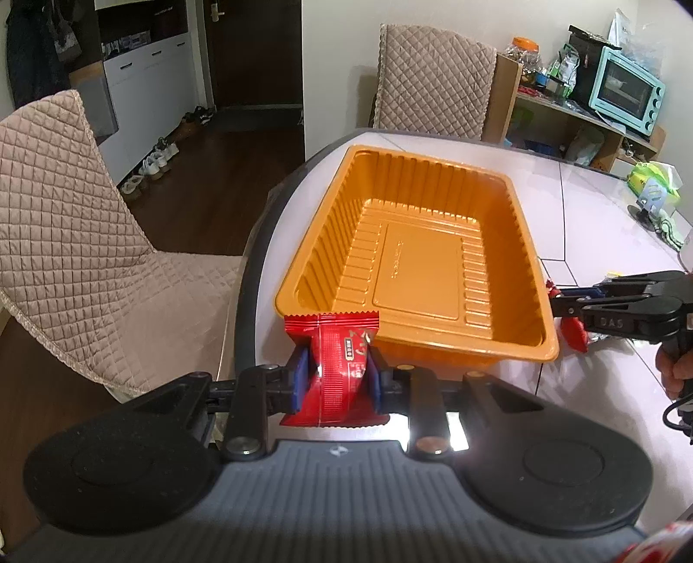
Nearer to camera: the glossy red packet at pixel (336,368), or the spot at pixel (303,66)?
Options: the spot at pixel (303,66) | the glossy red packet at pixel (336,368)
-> the glossy red packet at pixel (336,368)
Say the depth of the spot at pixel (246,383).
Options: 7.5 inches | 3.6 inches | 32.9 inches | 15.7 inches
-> 3.6 inches
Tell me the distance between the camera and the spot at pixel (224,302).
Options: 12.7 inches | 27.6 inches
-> 27.6 inches
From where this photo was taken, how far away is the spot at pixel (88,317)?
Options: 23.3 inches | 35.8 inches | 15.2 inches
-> 23.3 inches
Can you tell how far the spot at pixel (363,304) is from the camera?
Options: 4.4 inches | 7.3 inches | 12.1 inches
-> 12.1 inches
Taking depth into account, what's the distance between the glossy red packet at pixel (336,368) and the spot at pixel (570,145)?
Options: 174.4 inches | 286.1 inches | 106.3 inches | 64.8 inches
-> 64.8 inches
